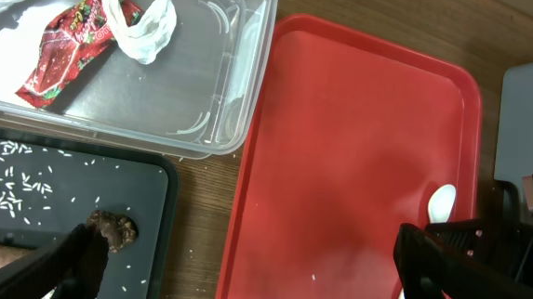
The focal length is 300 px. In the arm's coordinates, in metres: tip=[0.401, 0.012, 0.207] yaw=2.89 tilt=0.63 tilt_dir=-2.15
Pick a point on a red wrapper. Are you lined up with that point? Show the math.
Red wrapper: pixel (77, 37)
Spot straight below the gripper: (198, 194)
Error right in the picture ≈ -0.117 m
Error up in the picture ≈ 0.141 m
Picture right, in the arm's axes = (cos(yaw), sin(yaw)) = (cos(2.89), sin(2.89)) = (-0.969, 0.249)
Picture up, in the arm's axes = (-sin(yaw), cos(yaw)) = (-0.249, -0.969)
Move = error right × picture right + error up × picture up = -0.117 × (-0.969, 0.249) + 0.141 × (-0.249, -0.969) = (0.078, -0.166) m
New position = tip + move = (0.401, 0.012) + (0.078, -0.166) = (0.479, -0.154) m
Length of the move = √(0.078² + (-0.166)²) = 0.183 m
Lined up (within 0.02 m)? 0.183 ≥ 0.02, so no
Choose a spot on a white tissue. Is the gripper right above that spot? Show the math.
White tissue: pixel (143, 38)
Spot straight below the gripper: (198, 194)
Error right in the picture ≈ -0.059 m
Error up in the picture ≈ 0.145 m
Picture right, in the arm's axes = (cos(yaw), sin(yaw)) = (cos(2.89), sin(2.89)) = (-0.969, 0.249)
Picture up, in the arm's axes = (-sin(yaw), cos(yaw)) = (-0.249, -0.969)
Move = error right × picture right + error up × picture up = -0.059 × (-0.969, 0.249) + 0.145 × (-0.249, -0.969) = (0.021, -0.155) m
New position = tip + move = (0.401, 0.012) + (0.021, -0.155) = (0.422, -0.143) m
Length of the move = √(0.021² + (-0.155)²) = 0.156 m
Lined up (within 0.02 m)? 0.156 ≥ 0.02, so no
